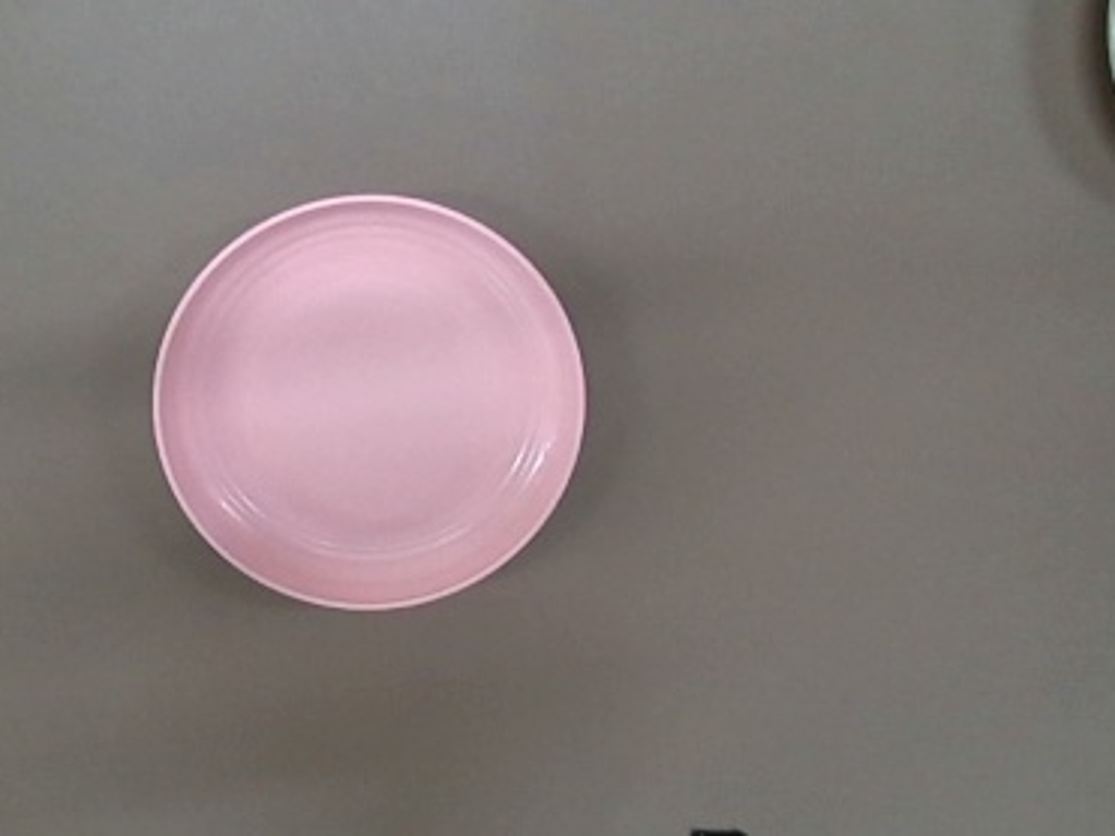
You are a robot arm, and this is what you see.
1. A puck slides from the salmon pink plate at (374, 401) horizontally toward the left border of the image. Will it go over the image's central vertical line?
no
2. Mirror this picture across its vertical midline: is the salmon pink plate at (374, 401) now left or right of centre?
right
